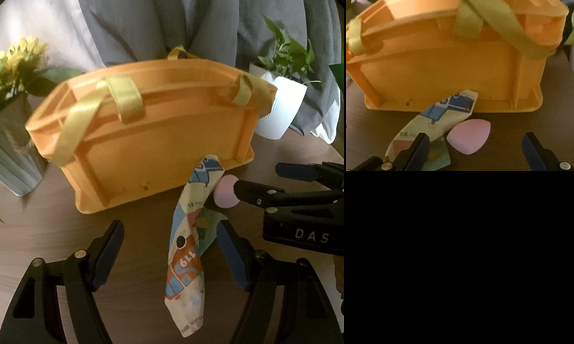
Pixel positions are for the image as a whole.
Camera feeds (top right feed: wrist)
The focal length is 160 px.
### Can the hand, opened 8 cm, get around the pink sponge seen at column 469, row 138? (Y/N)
Y.

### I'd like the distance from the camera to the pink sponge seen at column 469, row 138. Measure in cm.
16.0 cm or so.

